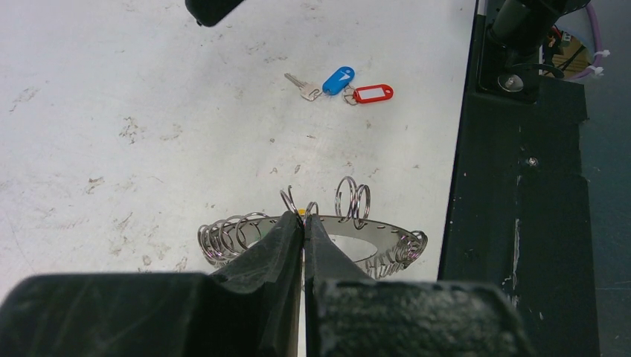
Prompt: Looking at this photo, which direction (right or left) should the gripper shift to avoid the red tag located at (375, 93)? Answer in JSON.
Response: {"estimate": "left"}

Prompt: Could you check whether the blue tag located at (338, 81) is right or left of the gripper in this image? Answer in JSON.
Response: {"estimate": "right"}

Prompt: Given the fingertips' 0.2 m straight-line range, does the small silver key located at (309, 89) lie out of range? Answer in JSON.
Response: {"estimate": true}

